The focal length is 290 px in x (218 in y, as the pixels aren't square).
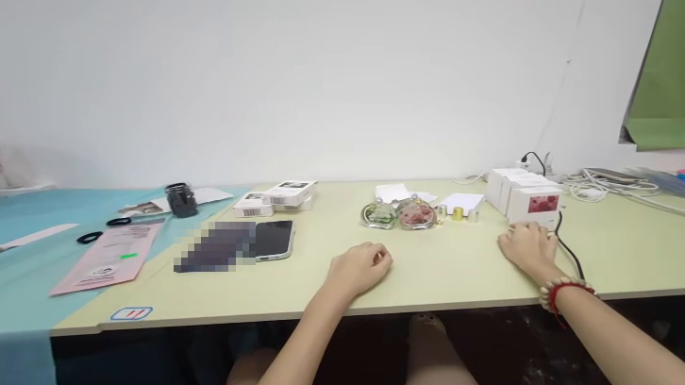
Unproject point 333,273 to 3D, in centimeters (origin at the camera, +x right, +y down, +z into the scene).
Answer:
(-0.9, 14.0, 40.8)

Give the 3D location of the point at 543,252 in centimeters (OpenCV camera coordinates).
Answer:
(29.9, 11.8, 41.6)

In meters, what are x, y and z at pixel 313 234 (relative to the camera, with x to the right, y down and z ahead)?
(-0.050, 0.102, 0.569)

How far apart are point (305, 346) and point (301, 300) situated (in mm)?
94

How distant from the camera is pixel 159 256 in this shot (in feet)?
1.655

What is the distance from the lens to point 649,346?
22.2 cm

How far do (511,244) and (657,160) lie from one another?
81.6 centimetres

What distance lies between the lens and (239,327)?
24.80 inches

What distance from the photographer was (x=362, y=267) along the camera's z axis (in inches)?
15.63

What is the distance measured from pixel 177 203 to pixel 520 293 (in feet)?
2.202

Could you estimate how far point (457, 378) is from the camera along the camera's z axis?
0.496m

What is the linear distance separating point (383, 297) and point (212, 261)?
0.871 feet

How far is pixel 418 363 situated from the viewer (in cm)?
54.9

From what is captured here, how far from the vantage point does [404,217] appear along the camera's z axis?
0.560 m

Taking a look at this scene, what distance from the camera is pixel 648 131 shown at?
2.675 ft

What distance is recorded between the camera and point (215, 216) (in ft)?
2.205

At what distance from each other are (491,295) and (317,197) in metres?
0.499
